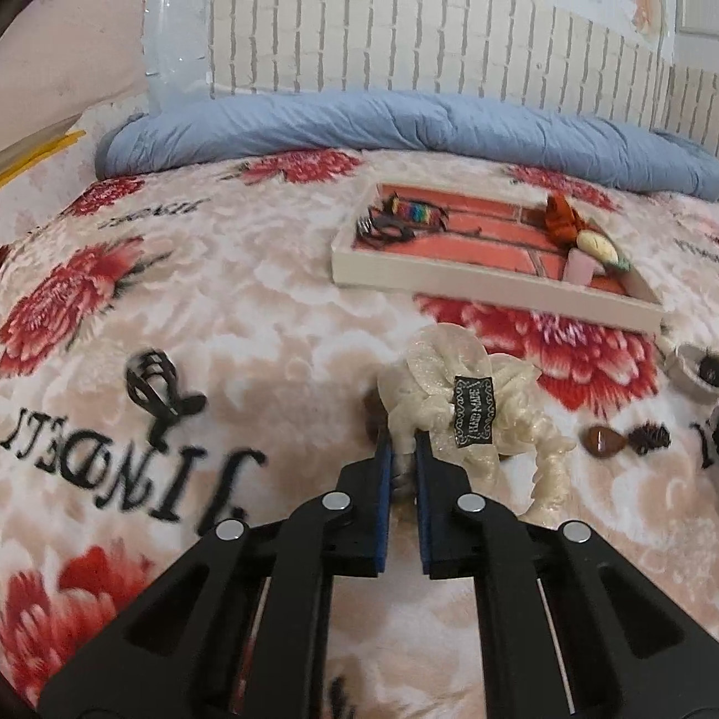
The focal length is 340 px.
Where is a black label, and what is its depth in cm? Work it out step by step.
Position in the image: (458, 399)
Edge pixels: (472, 377), (476, 444)
Apparent size = √((476 − 472)² + (444 − 377)²) = 67 px
Actual size ≈ 2.5 cm
Depth = focal length × actual size / apparent size = 340 × 2.5 / 67 = 12.7 cm
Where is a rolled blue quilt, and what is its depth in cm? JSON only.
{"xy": [403, 128], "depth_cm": 68.0}
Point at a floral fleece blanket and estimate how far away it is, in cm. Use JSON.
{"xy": [270, 310], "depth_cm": 25.9}
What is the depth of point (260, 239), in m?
0.35
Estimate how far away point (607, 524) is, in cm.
15.5
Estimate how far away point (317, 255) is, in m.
0.32
